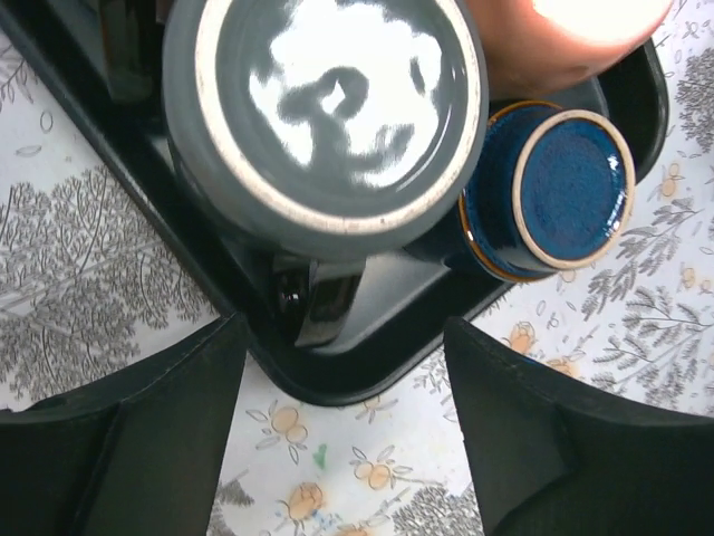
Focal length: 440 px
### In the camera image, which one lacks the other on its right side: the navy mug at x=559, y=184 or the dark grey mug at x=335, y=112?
the navy mug

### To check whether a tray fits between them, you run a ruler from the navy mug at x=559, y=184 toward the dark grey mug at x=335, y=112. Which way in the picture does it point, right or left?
left

